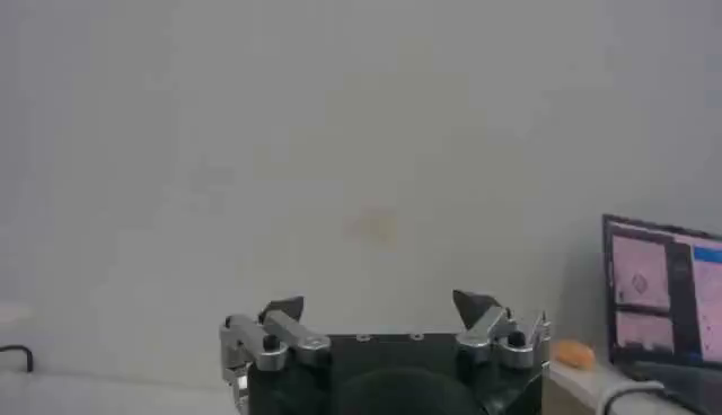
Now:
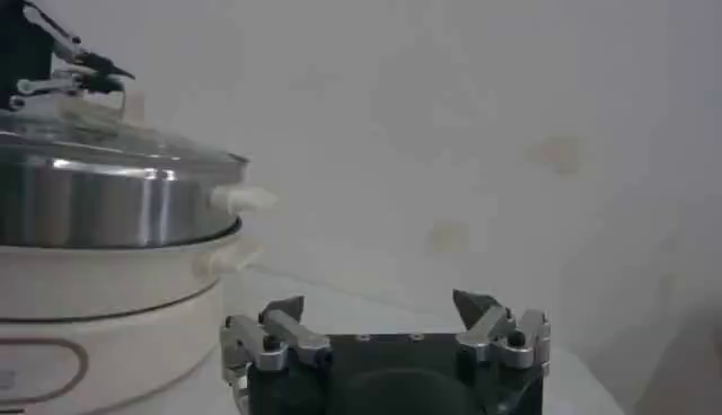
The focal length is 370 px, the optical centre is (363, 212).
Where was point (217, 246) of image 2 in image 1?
out of view
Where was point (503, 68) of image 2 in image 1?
[317, 148]
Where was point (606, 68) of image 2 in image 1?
[405, 150]
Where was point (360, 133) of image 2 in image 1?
[177, 213]
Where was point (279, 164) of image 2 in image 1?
[84, 248]
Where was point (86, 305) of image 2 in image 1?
out of view
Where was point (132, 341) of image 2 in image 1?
out of view
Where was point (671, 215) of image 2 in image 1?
[472, 275]
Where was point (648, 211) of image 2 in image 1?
[453, 272]
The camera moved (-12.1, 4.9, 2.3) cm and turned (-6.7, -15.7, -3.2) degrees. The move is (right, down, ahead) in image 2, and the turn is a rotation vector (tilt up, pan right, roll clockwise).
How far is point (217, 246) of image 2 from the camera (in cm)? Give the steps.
Same point in image 1: out of view, so can't triangulate
Depth ≈ 33.9 cm
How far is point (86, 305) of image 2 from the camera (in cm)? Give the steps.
Same point in image 1: out of view, so can't triangulate
Depth ≈ 26.8 cm
